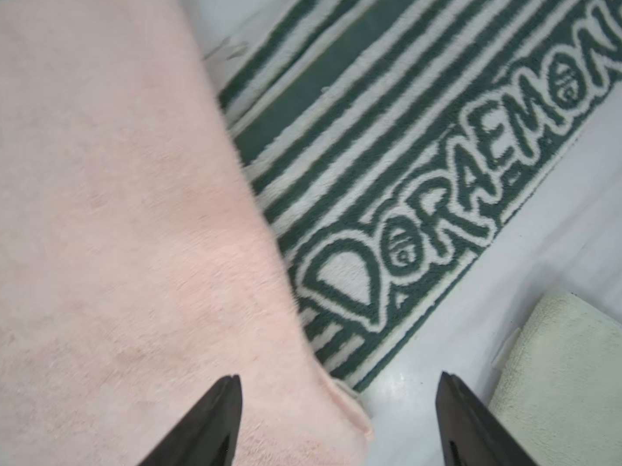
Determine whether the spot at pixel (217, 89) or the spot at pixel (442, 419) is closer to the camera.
the spot at pixel (442, 419)
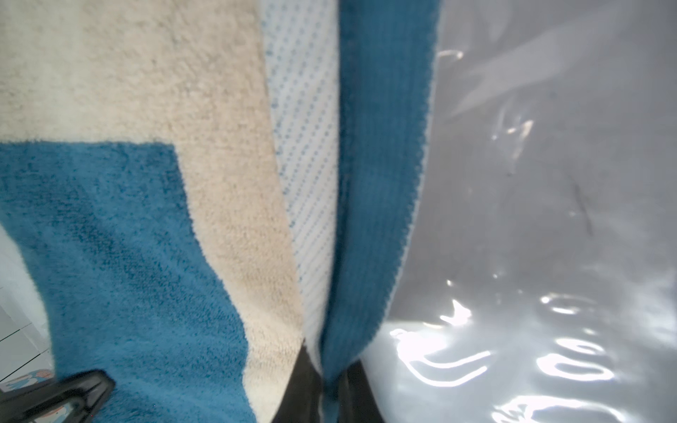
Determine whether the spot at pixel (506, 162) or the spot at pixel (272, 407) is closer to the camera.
the spot at pixel (506, 162)
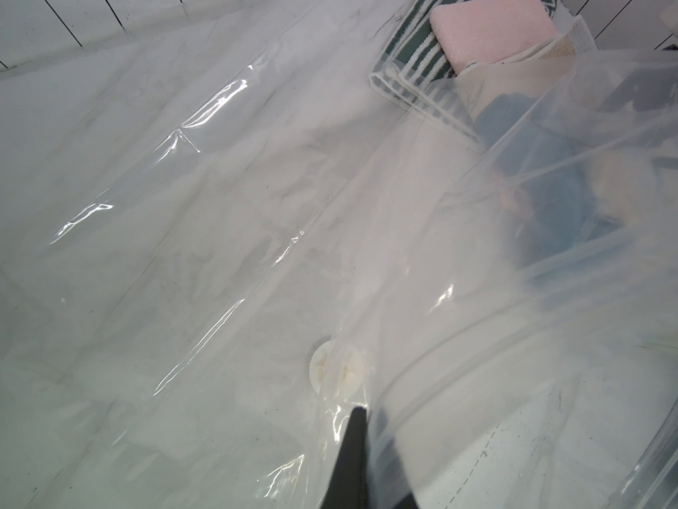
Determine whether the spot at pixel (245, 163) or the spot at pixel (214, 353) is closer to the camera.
the spot at pixel (214, 353)
